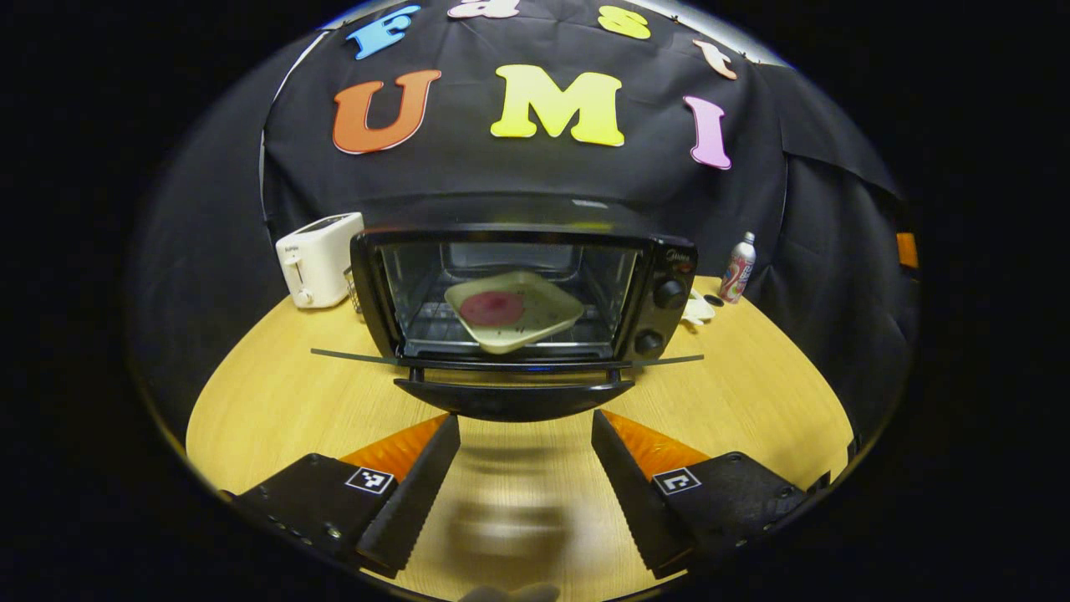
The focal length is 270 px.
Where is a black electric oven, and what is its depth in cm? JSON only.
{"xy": [552, 241], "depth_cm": 20.0}
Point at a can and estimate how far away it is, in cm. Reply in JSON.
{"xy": [741, 262], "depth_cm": 41.6}
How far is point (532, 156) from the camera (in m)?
0.526
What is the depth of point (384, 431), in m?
0.212
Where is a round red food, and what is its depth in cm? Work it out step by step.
Position in the image: (491, 308)
Endpoints: (460, 308), (523, 308)
Apparent size = 523 − 460 = 63 px
True size ≈ 7.4 cm
Depth = focal length × true size / apparent size = 270 × 7.4 / 63 = 31.7 cm
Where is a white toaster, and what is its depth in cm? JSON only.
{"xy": [313, 247], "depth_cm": 30.6}
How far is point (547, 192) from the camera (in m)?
0.572
